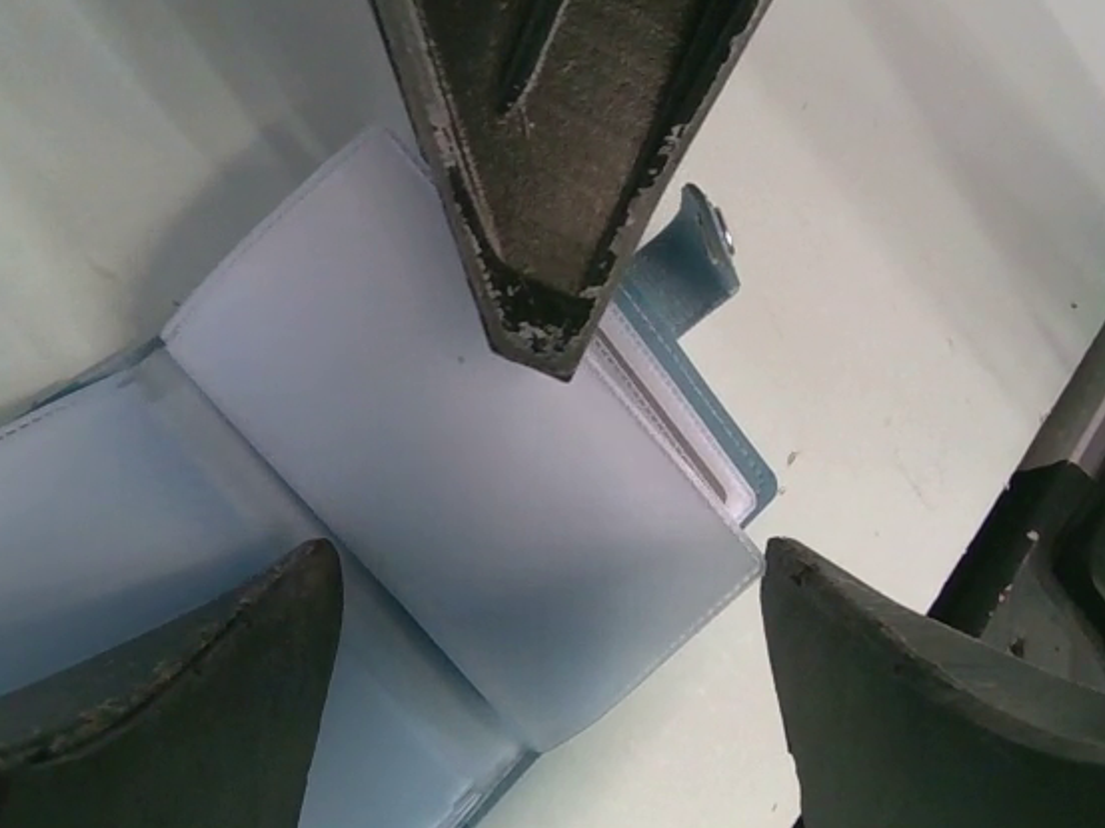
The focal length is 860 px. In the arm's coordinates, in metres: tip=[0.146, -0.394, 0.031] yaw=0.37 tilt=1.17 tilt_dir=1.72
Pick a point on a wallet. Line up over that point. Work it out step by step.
Wallet: at (532, 505)
Going straight down, the gripper lands at: (548, 561)
Gap right in the picture ≈ -0.005 m
Gap up in the picture ≈ 0.009 m
Picture right, in the arm's axes = (cos(yaw), sin(yaw)) = (cos(0.37), sin(0.37)) = (0.932, 0.362)
Picture up, in the arm's axes = (-sin(yaw), cos(yaw)) = (-0.362, 0.932)
Move = gap right * picture right + gap up * picture up = -0.005 * (0.932, 0.362) + 0.009 * (-0.362, 0.932) = (-0.008, 0.007) m
New position = tip + move = (0.146, -0.394) + (-0.008, 0.007) = (0.138, -0.387) m
Length of the move = sqrt((-0.008)^2 + 0.007^2) = 0.011 m
Lined up before moving (within 0.02 m)? 0.011 < 0.02, so yes
